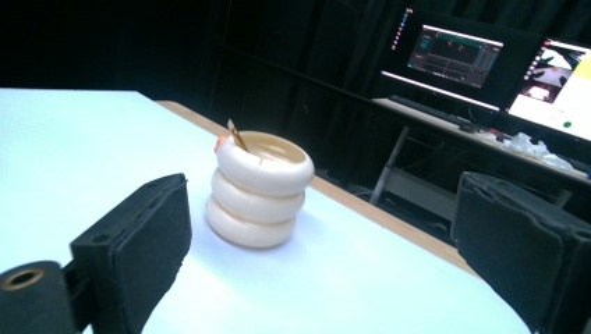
The picture puts the cup at [258, 189] at a depth of 285 millimetres.
From the spot at [541, 292] to the cup at [258, 189] it is 238 millimetres.
From the lens, the spot at [396, 301] is about 310 millimetres away.
